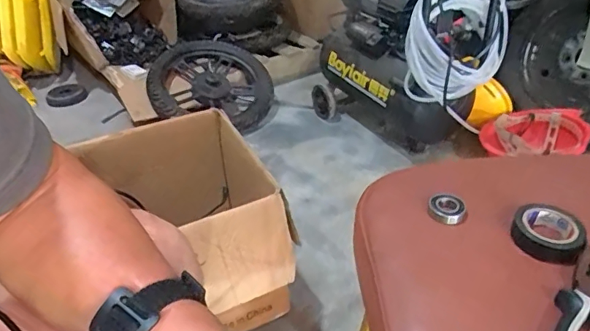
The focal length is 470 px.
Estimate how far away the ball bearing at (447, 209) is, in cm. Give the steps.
Edge pixels: (427, 210), (466, 210)
Actual span ≈ 3.6 cm
Apparent span = 466 - 427 = 39 px
Distance = focal length * actual span / apparent span = 470 * 3.6 / 39 = 43.4 cm
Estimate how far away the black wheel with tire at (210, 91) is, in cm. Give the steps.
Edge pixels: (146, 87), (273, 87)
Actual span ≈ 40.5 cm
Apparent span = 273 - 146 = 127 px
Distance = focal length * actual span / apparent span = 470 * 40.5 / 127 = 149.9 cm
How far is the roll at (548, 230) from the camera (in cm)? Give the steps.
Edge pixels: (510, 234), (586, 234)
Actual span ≈ 6.6 cm
Apparent span = 586 - 510 = 76 px
Distance = focal length * actual span / apparent span = 470 * 6.6 / 76 = 40.8 cm
